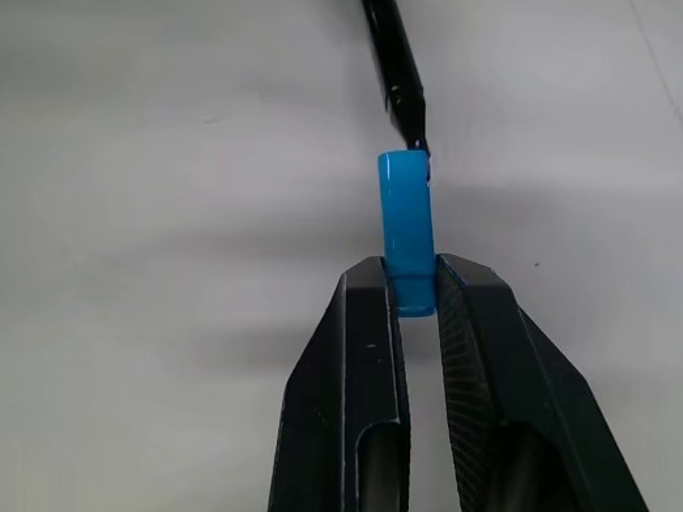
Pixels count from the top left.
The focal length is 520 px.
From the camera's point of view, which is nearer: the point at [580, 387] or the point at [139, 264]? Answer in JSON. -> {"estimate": "point at [580, 387]"}
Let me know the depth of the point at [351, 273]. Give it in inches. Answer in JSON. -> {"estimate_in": 3.6}
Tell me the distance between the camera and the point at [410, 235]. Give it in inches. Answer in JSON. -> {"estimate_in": 3.9}
